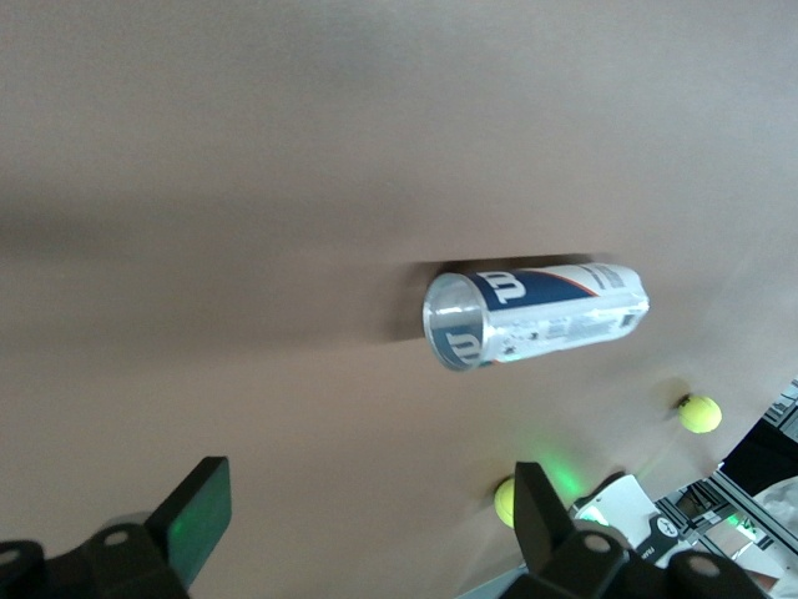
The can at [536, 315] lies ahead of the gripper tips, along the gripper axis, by 8 inches.
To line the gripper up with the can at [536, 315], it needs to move 4 inches to the right.
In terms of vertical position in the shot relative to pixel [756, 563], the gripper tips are further up.
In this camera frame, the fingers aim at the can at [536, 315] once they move up.
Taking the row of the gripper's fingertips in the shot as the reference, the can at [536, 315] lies above it.
